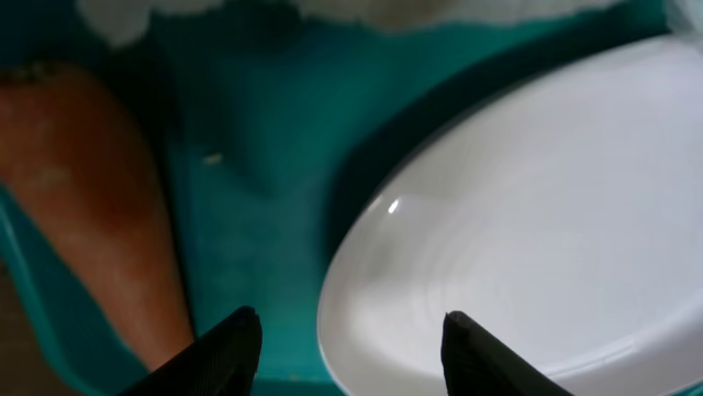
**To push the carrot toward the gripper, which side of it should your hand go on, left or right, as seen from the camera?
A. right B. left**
B

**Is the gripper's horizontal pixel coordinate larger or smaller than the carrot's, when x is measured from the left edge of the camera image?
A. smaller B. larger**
B

